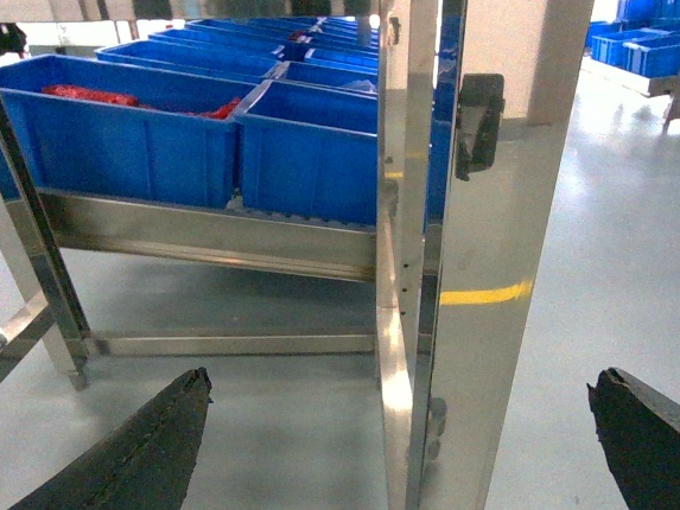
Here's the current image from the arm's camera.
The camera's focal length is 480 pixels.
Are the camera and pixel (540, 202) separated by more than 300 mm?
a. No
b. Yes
a.
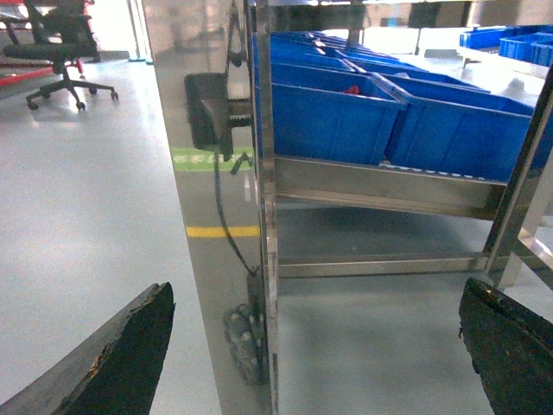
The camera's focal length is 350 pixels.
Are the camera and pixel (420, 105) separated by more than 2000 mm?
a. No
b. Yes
a.
